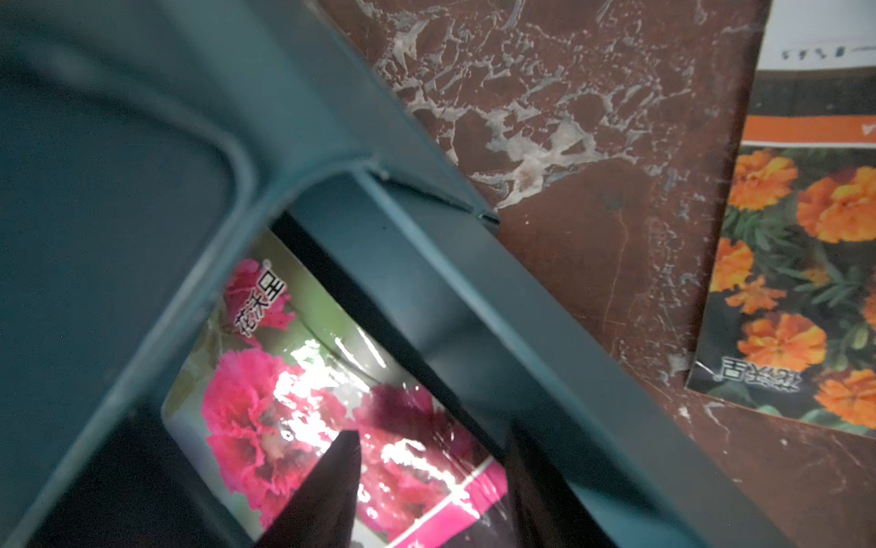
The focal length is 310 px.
Measured from the camera, the flower bag at (285, 404) is 0.112 meters away.
The TCP must translate sideways to align with the flower bag at (285, 404), by 0.054 meters to the left.
